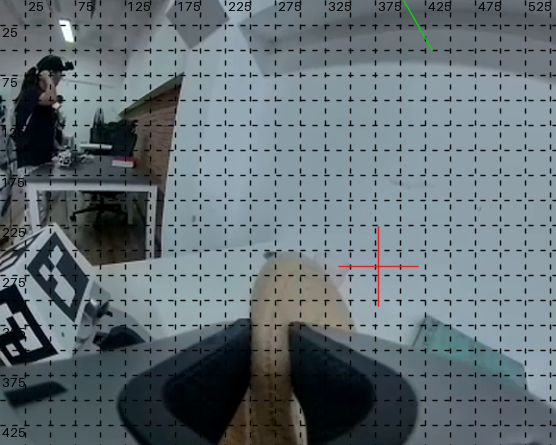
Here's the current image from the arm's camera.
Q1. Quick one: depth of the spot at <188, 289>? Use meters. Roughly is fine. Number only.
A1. 0.40

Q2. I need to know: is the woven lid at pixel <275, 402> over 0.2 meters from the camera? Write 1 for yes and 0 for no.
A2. 0

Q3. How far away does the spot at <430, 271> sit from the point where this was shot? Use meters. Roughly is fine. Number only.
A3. 0.41

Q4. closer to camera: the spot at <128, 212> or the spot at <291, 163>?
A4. spot at <291, 163>

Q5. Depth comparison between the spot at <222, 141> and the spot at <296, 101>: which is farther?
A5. spot at <222, 141>

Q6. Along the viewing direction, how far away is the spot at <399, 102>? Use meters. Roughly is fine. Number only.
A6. 0.43

